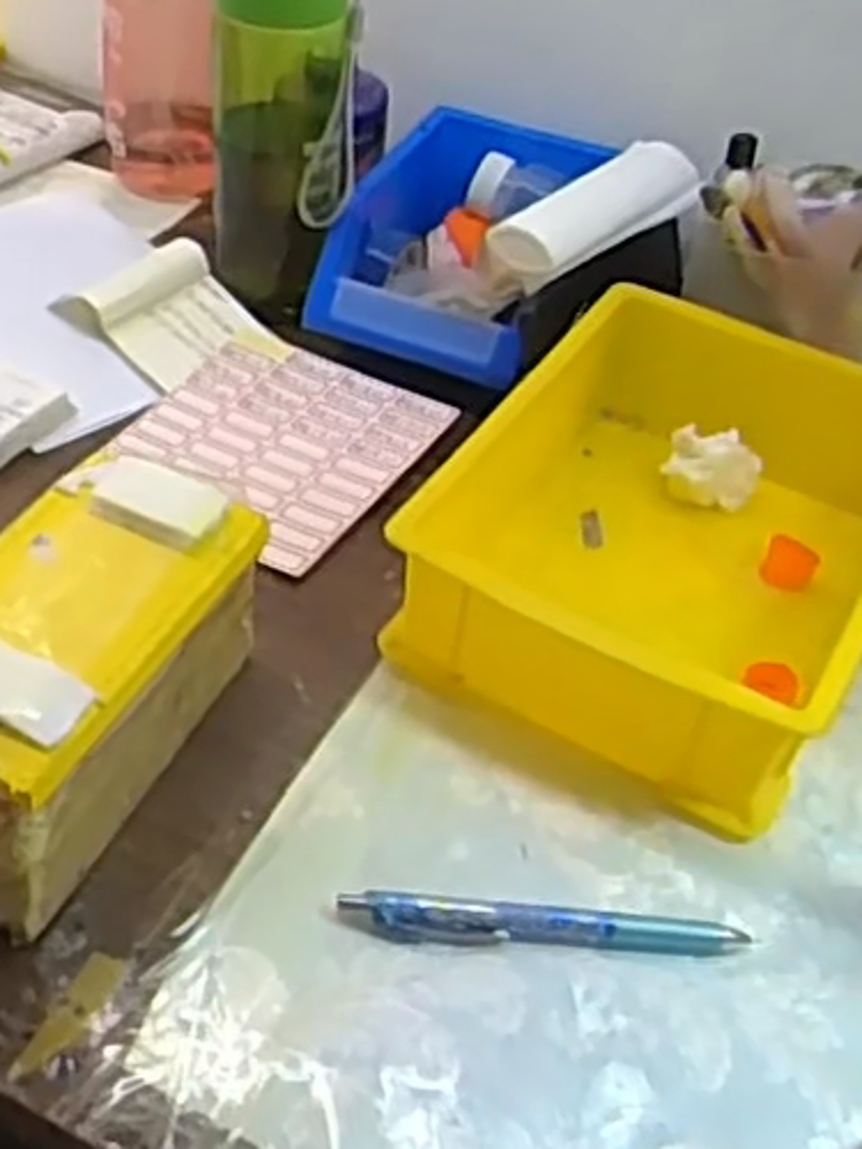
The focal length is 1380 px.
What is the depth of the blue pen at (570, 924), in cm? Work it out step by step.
Opposite edges: (336, 908), (752, 944)
Physical size across the line of sight ≈ 14.8 cm
Apparent size = √((752 − 336)² + (944 − 908)²) = 418 px
Depth = focal length × physical size / apparent size = 1380 × 14.8 / 418 = 48.9 cm
